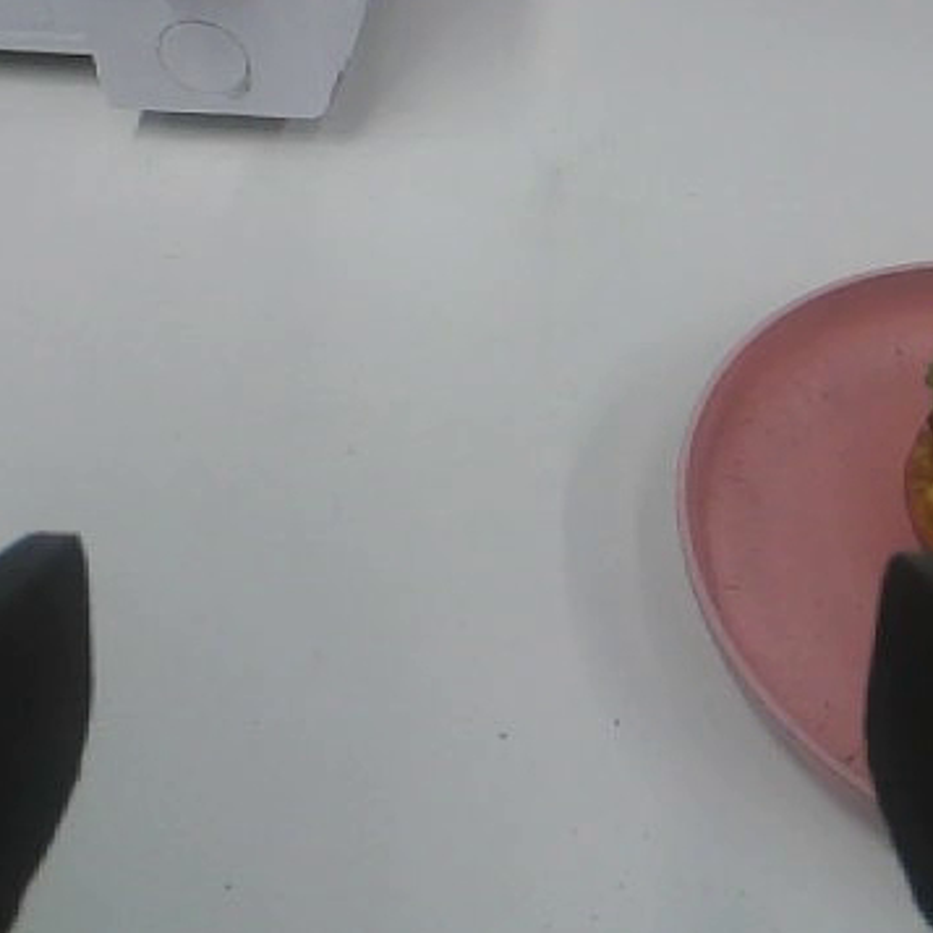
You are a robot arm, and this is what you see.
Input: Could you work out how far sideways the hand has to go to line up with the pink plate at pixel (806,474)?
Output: 10.5 cm right.
